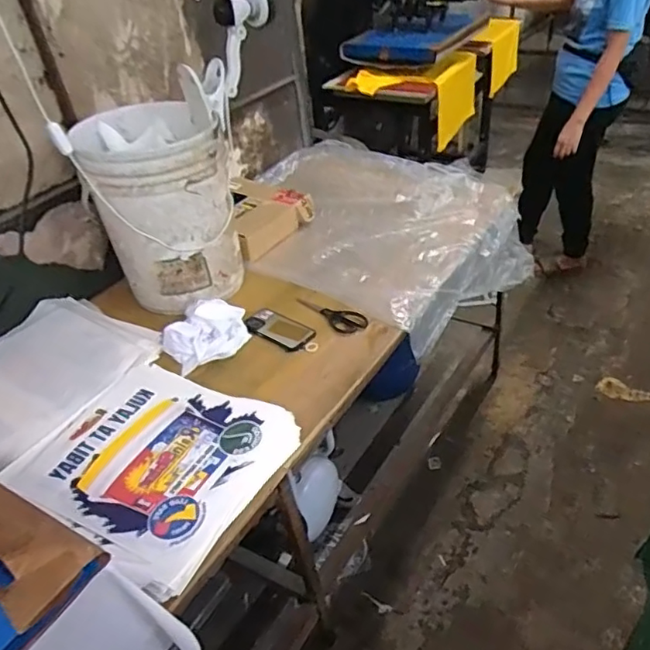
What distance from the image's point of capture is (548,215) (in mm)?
2598

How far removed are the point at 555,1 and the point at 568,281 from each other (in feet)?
3.77

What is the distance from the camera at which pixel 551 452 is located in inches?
71.74

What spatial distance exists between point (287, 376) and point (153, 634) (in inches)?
21.25

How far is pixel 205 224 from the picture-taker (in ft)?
4.17

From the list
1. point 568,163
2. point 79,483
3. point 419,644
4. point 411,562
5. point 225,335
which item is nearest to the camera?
point 79,483

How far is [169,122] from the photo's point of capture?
4.566 feet

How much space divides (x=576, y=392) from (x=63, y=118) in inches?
69.60

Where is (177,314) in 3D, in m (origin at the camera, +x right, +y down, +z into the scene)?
(-0.332, -0.021, 1.325)

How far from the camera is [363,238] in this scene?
1.53m

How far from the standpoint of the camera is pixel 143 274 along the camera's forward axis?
1305 millimetres

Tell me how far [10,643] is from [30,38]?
119.7 centimetres

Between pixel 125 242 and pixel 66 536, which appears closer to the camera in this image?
pixel 66 536

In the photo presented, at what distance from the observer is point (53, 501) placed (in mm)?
907

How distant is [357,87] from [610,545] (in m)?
1.96

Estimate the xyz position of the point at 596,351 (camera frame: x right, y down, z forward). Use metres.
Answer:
(1.070, 0.104, 2.175)

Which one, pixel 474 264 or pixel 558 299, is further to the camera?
pixel 558 299

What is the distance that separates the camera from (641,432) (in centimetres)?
179.2

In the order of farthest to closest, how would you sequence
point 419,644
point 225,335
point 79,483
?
point 419,644 → point 225,335 → point 79,483

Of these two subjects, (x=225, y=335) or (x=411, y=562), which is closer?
(x=225, y=335)

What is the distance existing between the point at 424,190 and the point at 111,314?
94.3cm

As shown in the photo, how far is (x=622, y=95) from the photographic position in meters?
2.09

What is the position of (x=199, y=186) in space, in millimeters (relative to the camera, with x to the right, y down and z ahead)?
(-253, -279, 1213)
